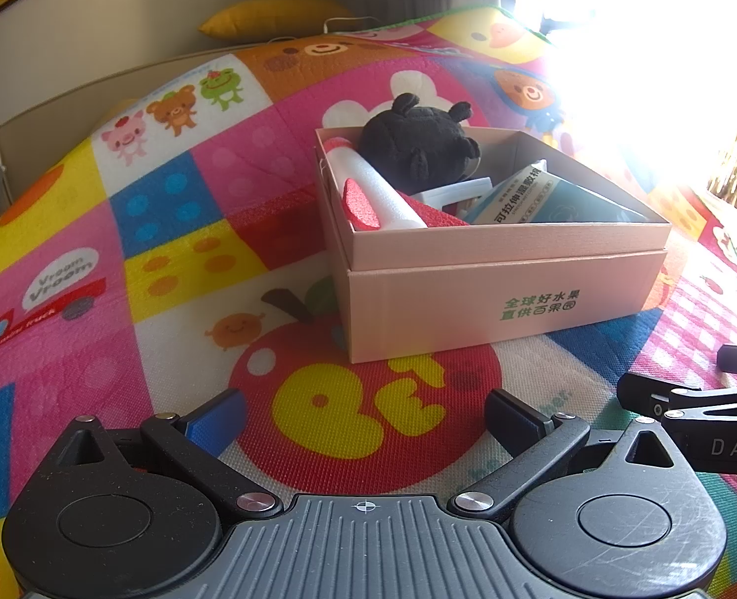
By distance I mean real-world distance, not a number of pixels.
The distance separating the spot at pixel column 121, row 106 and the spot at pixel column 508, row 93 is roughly 0.849 m.
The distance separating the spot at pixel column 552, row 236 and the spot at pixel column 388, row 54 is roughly 0.344 m.
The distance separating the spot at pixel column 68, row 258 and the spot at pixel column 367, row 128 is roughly 0.291 m.
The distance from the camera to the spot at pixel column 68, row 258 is 0.261 m.
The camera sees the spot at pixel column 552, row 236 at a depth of 0.155 m.
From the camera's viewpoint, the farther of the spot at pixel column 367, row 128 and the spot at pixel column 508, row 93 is the spot at pixel column 508, row 93.
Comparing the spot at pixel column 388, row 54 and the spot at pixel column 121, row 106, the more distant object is the spot at pixel column 121, row 106.
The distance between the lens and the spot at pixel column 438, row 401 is 0.160 m.
